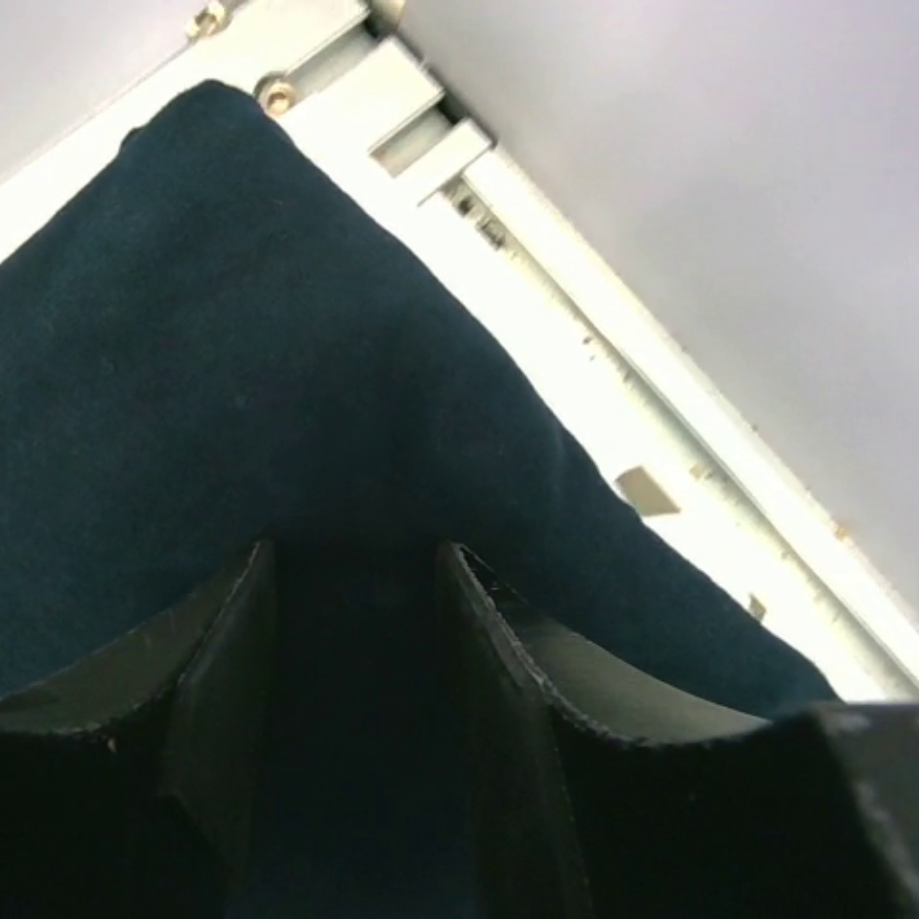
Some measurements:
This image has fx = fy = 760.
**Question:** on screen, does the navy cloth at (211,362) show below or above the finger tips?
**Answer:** The navy cloth at (211,362) appears above the finger tips in the frame.

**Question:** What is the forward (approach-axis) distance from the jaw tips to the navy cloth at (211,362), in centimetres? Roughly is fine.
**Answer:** Roughly 4 cm ahead of the tips.

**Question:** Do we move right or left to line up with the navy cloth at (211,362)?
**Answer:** Left for the navy cloth at (211,362).

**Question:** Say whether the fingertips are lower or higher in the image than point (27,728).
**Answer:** The fingertips are higher in the image.

